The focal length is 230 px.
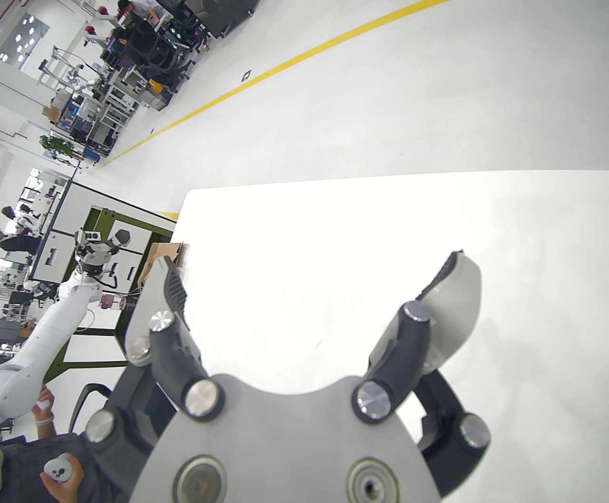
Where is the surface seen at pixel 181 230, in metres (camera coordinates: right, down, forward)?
(-0.401, -0.032, 0.764)

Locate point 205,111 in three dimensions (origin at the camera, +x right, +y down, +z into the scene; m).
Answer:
(-1.147, -1.588, 2.742)

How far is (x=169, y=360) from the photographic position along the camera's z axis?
0.068 metres

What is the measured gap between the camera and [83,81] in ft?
13.323

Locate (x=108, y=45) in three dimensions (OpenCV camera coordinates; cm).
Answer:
(-268.2, -275.1, 289.2)

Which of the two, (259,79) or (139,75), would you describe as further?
(139,75)

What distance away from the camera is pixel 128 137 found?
461.1 centimetres

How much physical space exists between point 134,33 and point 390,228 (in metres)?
4.345

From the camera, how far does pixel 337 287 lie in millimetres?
384

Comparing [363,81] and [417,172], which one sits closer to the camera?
[417,172]

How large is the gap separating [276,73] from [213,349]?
2.398m

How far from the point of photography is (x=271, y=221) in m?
0.526

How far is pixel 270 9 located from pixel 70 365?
409.6 centimetres

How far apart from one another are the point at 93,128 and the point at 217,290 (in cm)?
633.0

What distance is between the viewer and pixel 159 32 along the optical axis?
323.1 cm

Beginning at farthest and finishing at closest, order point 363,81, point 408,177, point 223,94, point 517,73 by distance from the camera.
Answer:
point 223,94 > point 363,81 > point 517,73 > point 408,177

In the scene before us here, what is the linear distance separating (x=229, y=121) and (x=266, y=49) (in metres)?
0.958

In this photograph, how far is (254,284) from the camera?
498mm

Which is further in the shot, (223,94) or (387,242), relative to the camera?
(223,94)

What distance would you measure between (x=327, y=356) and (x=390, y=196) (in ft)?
0.921

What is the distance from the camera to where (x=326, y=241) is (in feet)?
1.394

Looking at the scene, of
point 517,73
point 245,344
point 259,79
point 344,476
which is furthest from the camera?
point 259,79

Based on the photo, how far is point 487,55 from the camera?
0.961 m
